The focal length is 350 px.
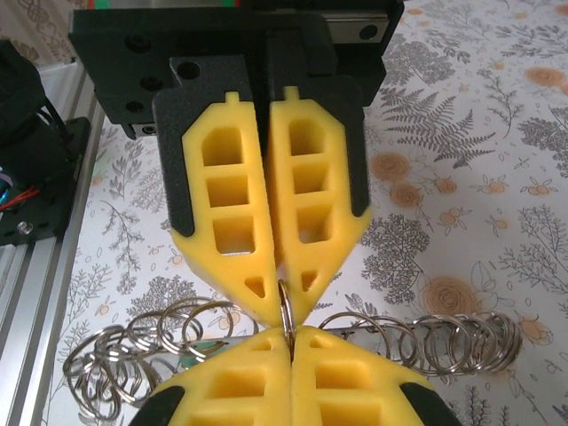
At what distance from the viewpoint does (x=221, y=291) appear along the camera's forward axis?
9.6cm

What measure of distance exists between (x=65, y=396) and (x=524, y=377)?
320 millimetres

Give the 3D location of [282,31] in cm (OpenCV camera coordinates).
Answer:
(-0.1, -5.2, 9.9)

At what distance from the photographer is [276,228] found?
0.097 m

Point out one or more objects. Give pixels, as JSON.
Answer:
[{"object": "keyring", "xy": [284, 304]}, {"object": "coiled rings", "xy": [426, 341]}]

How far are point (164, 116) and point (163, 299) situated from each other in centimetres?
23.5

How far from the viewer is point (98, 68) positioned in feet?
0.325

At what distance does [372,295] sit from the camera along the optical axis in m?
0.270

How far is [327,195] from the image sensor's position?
0.096 m

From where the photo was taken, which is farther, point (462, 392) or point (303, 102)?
point (462, 392)

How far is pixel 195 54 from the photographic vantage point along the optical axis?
0.101m

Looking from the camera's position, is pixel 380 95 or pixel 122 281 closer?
pixel 122 281

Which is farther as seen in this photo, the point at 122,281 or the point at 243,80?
the point at 122,281

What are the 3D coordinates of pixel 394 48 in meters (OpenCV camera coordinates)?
(0.153, -0.234, 0.489)

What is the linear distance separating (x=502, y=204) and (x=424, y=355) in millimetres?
160

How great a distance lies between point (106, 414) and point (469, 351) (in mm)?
254

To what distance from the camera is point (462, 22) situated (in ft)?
1.672

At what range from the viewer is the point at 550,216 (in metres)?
0.290
